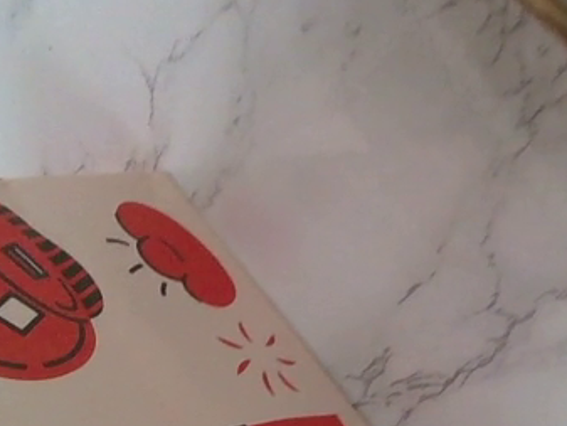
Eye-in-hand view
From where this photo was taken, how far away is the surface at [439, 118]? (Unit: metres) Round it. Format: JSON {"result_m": 0.16}
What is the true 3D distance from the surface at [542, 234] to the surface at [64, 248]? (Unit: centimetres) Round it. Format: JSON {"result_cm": 11}
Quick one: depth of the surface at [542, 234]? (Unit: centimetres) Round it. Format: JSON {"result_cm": 15}
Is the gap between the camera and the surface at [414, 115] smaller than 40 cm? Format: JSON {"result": true}
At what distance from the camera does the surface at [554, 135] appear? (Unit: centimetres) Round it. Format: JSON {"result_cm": 14}
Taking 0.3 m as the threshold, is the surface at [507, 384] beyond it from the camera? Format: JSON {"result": false}
